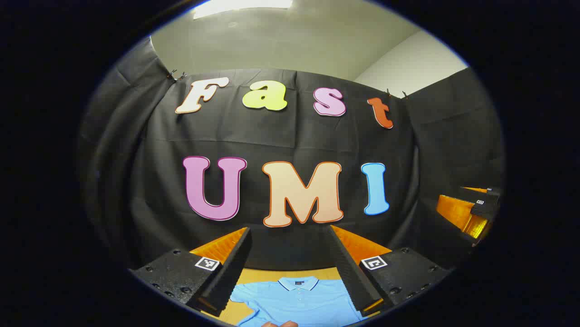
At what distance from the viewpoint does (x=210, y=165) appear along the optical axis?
53.7 centimetres

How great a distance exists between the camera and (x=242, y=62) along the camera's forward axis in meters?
1.369

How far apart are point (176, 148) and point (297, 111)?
0.634 m

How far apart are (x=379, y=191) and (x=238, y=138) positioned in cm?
67.6

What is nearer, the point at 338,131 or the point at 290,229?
the point at 290,229

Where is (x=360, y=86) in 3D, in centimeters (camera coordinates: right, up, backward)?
(50.2, 61.7, -79.4)

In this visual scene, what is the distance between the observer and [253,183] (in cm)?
53.8

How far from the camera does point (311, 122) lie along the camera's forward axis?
0.672 meters

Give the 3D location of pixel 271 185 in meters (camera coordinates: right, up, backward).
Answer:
(-0.068, -0.090, -0.540)

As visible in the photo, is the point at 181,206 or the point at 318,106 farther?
the point at 318,106

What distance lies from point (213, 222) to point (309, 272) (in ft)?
1.658

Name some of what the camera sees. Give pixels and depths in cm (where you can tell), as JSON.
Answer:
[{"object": "wooden table", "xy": [267, 274]}, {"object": "black cloth wall", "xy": [290, 136], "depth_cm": 62.7}, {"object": "light blue polo shirt", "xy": [298, 301]}]

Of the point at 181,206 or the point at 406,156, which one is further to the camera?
the point at 406,156

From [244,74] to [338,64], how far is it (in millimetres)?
1782

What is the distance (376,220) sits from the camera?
1.689ft

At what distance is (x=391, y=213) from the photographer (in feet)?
1.727

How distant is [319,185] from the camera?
21.77 inches

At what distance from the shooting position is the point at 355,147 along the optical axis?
0.624m
